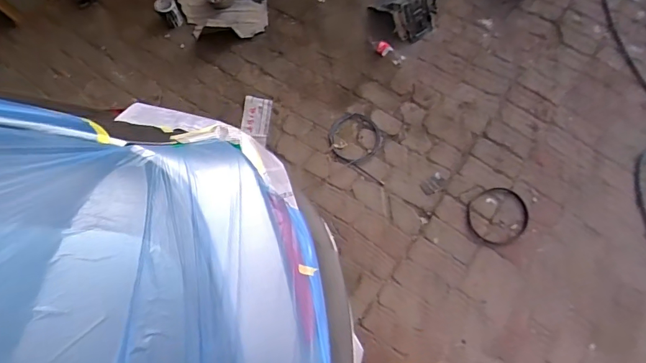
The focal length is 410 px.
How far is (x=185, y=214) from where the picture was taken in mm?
560

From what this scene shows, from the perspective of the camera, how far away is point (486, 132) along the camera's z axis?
78.33 inches

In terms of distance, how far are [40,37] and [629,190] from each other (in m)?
3.064

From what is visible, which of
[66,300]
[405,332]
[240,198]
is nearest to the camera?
[66,300]

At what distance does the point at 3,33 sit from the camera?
214.2cm

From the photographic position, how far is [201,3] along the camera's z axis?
2.146 meters

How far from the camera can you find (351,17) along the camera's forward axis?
2.157m

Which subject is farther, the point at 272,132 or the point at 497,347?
the point at 272,132

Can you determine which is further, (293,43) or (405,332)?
(293,43)

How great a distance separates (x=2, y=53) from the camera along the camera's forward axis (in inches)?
84.24

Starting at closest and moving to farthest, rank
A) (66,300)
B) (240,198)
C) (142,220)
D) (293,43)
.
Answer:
(66,300), (142,220), (240,198), (293,43)

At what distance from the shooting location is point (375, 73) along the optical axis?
2129 mm

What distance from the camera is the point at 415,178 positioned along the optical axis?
185.6 centimetres

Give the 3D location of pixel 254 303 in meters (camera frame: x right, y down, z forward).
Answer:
(-0.094, 0.167, 0.560)

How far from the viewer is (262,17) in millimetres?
2156

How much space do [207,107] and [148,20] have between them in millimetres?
619

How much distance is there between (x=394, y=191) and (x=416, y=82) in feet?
1.941

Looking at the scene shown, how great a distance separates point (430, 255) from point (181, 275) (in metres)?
1.404

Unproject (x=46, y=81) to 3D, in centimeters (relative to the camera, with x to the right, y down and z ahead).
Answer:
(-142.7, -51.7, 210.2)

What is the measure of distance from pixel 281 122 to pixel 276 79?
0.262 metres

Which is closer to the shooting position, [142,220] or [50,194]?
[50,194]

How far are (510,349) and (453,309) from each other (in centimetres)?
26.8

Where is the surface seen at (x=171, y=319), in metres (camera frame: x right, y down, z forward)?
(-0.182, 0.166, 0.491)
